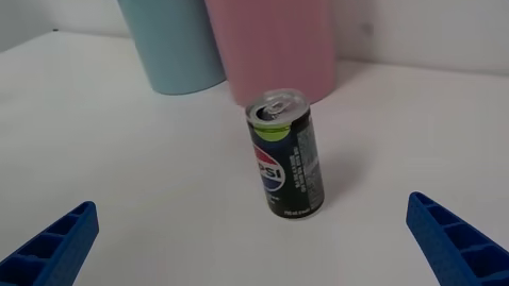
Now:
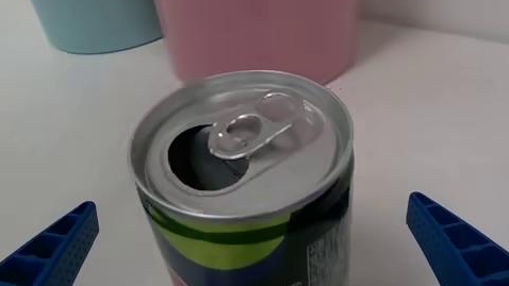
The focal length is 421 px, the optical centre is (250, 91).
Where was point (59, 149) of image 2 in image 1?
[180, 143]
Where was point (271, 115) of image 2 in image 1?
[285, 101]
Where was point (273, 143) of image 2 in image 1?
[286, 108]
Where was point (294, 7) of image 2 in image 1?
[297, 60]
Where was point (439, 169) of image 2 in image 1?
[373, 133]
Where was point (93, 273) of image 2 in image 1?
[214, 187]
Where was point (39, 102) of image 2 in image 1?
[160, 122]
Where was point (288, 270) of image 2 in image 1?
[292, 141]
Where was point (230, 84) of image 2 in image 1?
[271, 94]
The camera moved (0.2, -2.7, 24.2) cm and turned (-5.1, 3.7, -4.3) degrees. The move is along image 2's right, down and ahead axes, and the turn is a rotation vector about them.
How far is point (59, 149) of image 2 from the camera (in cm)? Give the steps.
Match in image 1: (180, 143)
Lens distortion: small
Corrected for the turn = (180, 143) rotated by (5.1, -3.7, 4.3) degrees = (150, 99)
Parallax in x = 150 - 59 = 91 px
Pixels from centre = 150 - 250 = -100 px
Depth = (focal length · move right - pixels from centre · move ahead) / parallax = (421 · 0.2 - (-100) · 24.2) / 91 = (84.2 - (-2420)) / 91 = 2504.2 / 91 = 27.5 cm
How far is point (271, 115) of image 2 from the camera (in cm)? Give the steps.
Match in image 1: (285, 101)
Lens distortion: small
Corrected for the turn = (285, 101) rotated by (5.1, -3.7, 4.3) degrees = (258, 65)
Parallax in y = 65 - 115 = -50 px
Pixels from centre = 65 - 91 = -26 px
Depth = (focal length · move down - pixels from centre · move ahead) / parallax = (421 · (-2.7) - (-26) · 24.2) / (-50) = (-1136.7 - (-629.2)) / (-50) = -507.5 / (-50) = 10.2 cm
